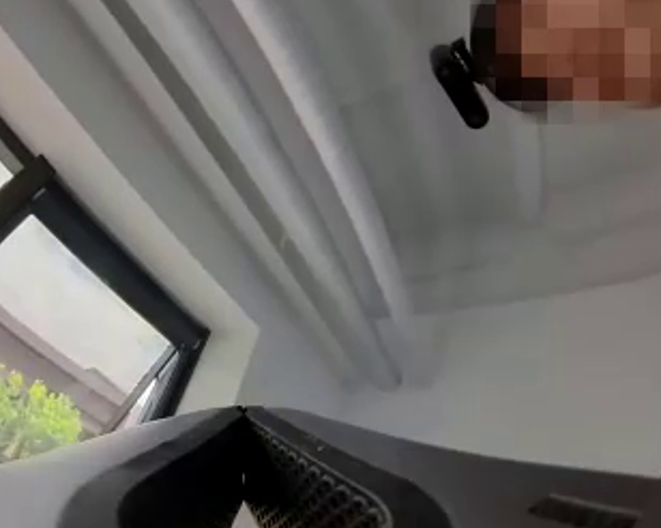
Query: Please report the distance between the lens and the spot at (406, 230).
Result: Approx. 2738 mm.
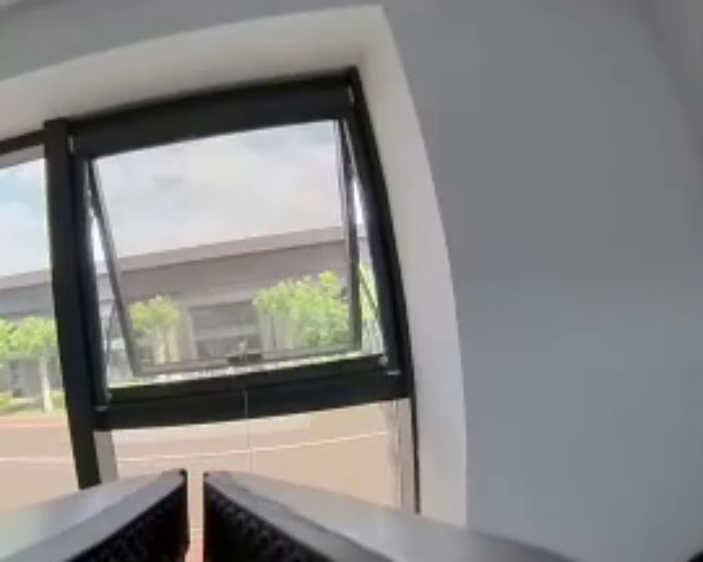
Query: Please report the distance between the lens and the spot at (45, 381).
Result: Approx. 894 mm.
